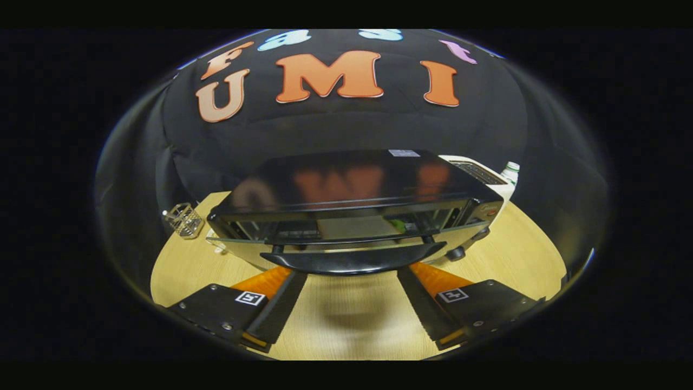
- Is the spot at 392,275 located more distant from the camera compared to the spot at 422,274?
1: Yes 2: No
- 1
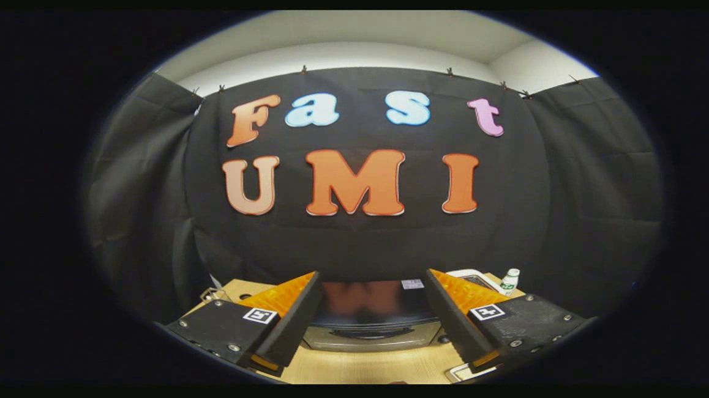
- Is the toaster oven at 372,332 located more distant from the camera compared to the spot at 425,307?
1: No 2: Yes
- 1
